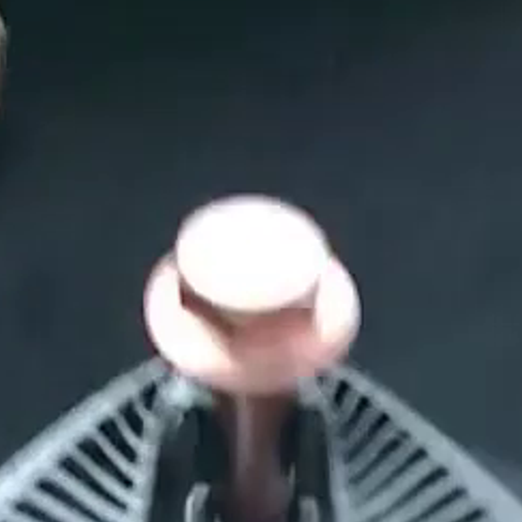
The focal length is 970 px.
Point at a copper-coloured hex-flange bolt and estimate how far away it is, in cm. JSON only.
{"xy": [251, 302], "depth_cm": 10.0}
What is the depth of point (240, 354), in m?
0.102
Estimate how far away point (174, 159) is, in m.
0.334
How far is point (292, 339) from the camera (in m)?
0.103
